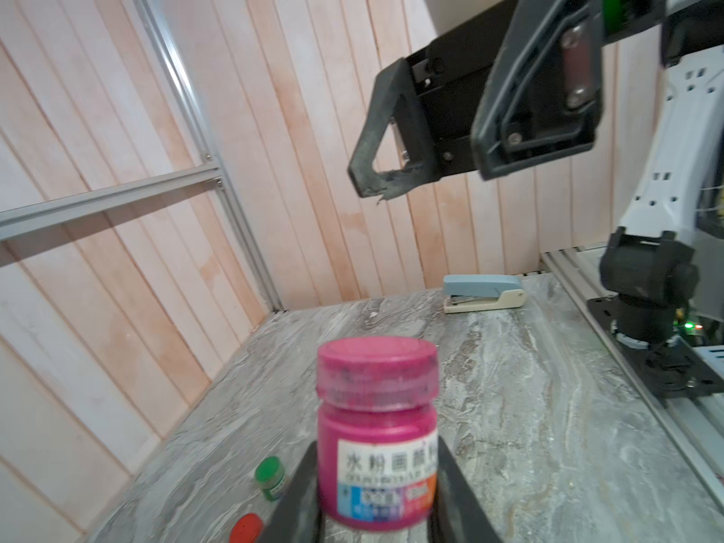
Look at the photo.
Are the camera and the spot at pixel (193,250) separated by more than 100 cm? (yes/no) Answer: no
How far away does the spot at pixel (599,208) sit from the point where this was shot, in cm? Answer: Looks like 61.7 cm.
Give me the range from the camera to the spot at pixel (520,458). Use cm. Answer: That's 32.4 cm.
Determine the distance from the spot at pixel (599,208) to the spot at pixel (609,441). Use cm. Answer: Just about 48.6 cm.
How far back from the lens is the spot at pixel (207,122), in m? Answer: About 0.715 m from the camera.
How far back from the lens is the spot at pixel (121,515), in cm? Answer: Approximately 42.7 cm.
